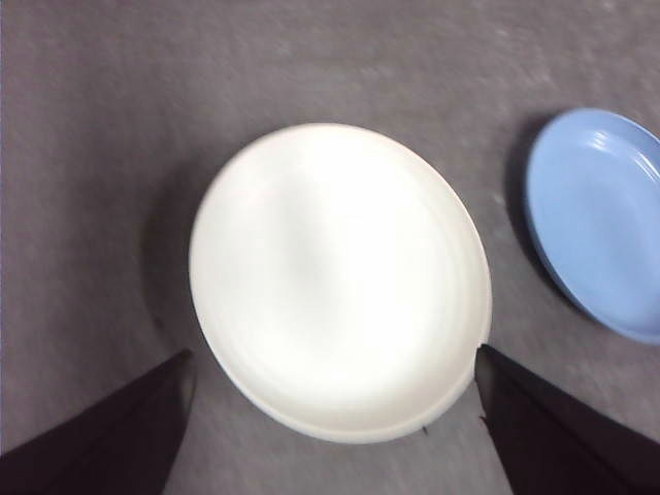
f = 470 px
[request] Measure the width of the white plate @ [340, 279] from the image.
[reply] roughly 20.2 centimeters
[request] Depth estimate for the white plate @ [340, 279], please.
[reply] roughly 32.3 centimeters
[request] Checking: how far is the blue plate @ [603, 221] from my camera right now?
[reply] roughly 41.1 centimeters
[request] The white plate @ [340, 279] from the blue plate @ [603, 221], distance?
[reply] roughly 25.0 centimeters
